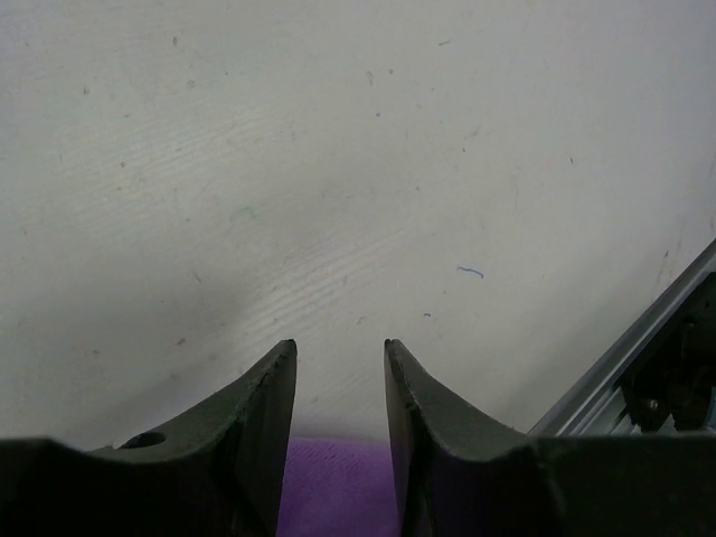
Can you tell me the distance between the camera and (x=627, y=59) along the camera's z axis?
14.68 inches

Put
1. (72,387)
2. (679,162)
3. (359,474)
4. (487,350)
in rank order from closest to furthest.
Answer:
(72,387) < (359,474) < (487,350) < (679,162)

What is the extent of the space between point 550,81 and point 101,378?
0.342 m

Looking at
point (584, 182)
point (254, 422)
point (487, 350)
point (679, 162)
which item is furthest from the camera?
point (679, 162)

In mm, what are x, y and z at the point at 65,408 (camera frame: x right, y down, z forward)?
(-121, 55, 174)

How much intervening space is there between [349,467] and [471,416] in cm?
14.4

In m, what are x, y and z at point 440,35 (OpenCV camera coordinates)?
(0.046, -0.146, 0.267)

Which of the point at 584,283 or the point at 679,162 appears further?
the point at 679,162

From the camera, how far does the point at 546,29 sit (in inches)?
12.51

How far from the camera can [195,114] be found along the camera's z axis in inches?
7.74

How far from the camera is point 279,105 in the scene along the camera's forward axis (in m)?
0.216

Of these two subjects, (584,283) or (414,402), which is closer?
(414,402)

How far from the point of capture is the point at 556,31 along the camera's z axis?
324 millimetres

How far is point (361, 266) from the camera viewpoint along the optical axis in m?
0.243

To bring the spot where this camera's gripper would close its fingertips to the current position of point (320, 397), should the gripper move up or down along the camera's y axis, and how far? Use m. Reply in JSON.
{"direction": "down", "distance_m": 0.043}

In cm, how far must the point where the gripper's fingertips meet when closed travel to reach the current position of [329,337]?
8.7

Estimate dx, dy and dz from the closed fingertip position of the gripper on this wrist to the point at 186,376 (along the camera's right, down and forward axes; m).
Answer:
(-0.073, 0.023, 0.049)

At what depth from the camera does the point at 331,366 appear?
0.773 ft

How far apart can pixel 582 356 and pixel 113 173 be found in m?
0.349

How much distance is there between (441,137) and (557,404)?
0.737 ft

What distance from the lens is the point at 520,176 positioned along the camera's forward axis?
1.011ft

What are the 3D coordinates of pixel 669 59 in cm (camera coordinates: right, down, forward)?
(29.0, -20.2, 41.0)

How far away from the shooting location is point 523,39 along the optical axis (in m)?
0.305

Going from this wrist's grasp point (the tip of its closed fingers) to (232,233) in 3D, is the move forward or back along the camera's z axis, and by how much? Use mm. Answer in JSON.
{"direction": "forward", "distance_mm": 58}

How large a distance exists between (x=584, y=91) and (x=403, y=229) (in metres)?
0.211

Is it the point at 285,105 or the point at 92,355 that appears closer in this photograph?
the point at 92,355

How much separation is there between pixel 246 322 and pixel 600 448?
19.3 cm
